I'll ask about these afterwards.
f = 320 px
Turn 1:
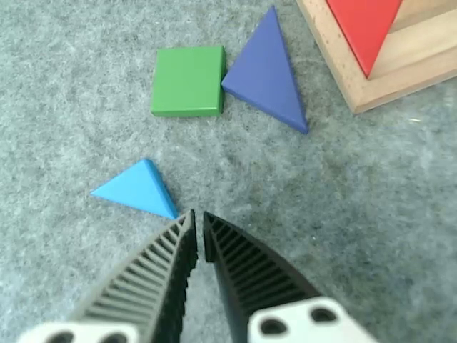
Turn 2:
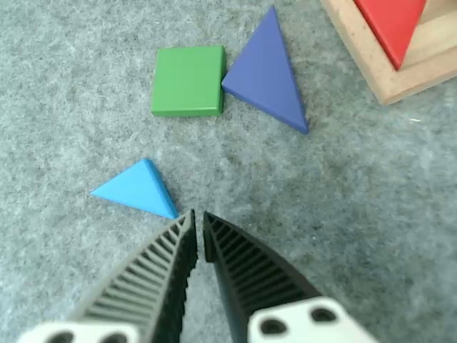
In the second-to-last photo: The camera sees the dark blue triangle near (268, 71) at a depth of 155 mm.
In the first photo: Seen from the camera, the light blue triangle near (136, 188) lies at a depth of 150 mm.
